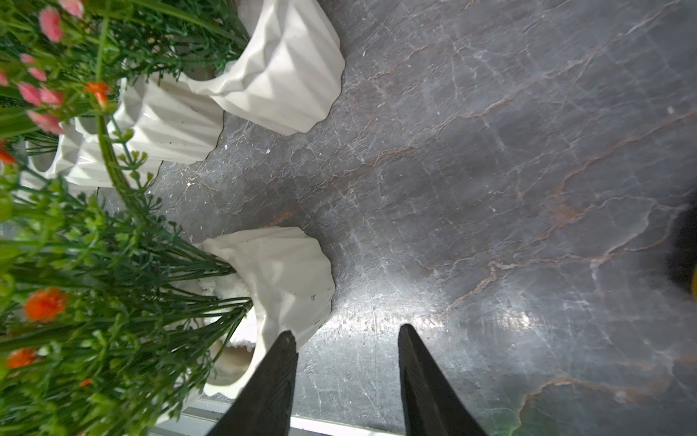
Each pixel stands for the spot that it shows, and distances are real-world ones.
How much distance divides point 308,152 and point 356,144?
0.044 m

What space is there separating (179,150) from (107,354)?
0.186 meters

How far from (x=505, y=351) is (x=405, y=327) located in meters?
0.103

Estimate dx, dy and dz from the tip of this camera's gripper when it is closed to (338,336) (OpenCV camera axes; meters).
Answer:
(-0.004, 0.043, 0.100)

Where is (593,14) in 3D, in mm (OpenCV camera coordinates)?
(136, -99, 132)

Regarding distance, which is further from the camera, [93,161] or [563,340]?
[93,161]

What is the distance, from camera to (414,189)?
0.171 m

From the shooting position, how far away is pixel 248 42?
0.129m

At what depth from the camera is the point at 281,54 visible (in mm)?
135

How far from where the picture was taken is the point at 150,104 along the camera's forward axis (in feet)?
0.611

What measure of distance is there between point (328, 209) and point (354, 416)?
15.2 cm

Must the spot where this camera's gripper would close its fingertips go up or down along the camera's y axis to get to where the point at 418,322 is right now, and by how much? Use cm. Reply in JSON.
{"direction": "down", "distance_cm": 2.2}

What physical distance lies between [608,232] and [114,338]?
22.8 cm

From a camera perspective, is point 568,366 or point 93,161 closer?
point 568,366

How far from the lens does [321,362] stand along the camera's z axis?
202 mm

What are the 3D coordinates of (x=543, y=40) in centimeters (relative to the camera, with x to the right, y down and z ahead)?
(11.6, -9.2, 14.1)

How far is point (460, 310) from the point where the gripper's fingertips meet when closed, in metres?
0.101

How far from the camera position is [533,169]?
14.4 centimetres

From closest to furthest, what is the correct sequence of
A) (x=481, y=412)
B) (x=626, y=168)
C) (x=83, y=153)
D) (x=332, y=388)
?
(x=626, y=168) → (x=481, y=412) → (x=332, y=388) → (x=83, y=153)

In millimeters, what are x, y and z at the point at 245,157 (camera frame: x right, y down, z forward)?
(-93, -47, 232)

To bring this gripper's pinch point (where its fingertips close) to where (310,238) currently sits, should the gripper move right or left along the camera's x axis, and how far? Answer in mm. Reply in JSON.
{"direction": "left", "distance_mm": 26}

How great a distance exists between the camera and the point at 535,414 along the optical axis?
0.144 m

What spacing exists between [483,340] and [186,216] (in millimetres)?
294

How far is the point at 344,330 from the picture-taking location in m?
0.193

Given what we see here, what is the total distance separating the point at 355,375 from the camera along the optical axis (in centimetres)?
19.0

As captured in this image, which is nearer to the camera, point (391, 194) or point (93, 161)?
point (391, 194)

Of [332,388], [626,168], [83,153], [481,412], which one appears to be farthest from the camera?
[83,153]
